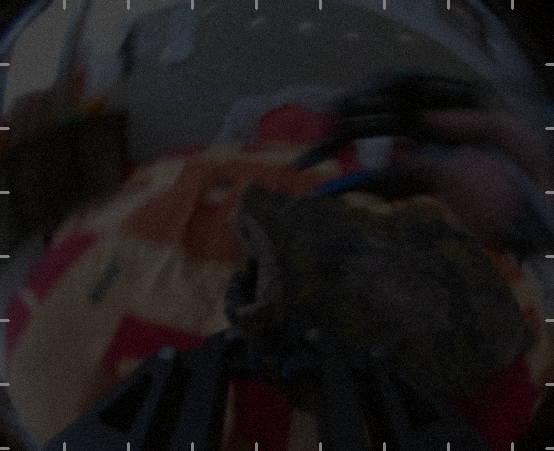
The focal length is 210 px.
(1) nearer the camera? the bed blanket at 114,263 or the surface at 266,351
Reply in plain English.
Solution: Of the two, the bed blanket at 114,263 and the surface at 266,351, the one nearest the camera is the surface at 266,351.
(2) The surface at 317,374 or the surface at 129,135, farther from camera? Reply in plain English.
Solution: Of the surface at 317,374 and the surface at 129,135, the one sitting further away is the surface at 129,135.
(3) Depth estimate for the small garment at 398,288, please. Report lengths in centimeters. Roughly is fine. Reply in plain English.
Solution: Along the camera's viewing axis, the small garment at 398,288 is 18 cm out.
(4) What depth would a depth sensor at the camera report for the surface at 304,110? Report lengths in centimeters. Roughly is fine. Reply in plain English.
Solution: Seen from the camera, the surface at 304,110 lies at a depth of 80 cm.
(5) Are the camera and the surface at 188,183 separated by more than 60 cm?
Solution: nope
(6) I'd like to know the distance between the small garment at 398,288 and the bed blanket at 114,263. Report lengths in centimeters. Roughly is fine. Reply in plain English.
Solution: As the crow flies, the small garment at 398,288 to the bed blanket at 114,263 is 29 cm.
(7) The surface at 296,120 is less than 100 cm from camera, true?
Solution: yep
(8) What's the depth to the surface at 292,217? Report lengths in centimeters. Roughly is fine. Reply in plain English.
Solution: The z-distance from the camera to the surface at 292,217 is 26 cm.
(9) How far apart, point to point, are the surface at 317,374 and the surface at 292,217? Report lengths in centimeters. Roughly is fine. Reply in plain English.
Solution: A straight line from the surface at 317,374 to the surface at 292,217 would be 21 cm long.
